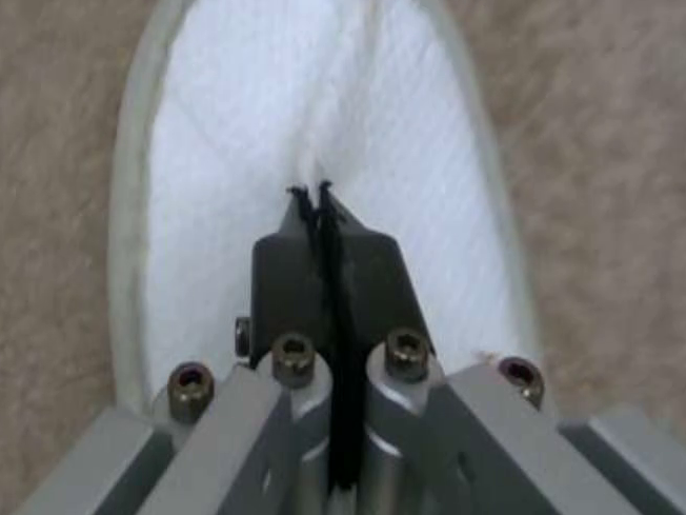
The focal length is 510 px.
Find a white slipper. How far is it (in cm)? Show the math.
Pixel: (301, 57)
Edges: (114, 168), (487, 124)
Apparent size = √((487 - 114)² + (168 - 124)²) = 376 px
Real size ≈ 11.3 cm
Depth = focal length × real size / apparent size = 510 × 11.3 / 376 = 15.3 cm
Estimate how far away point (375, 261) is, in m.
0.114
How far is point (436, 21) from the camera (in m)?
0.164
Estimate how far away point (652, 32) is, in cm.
19.3
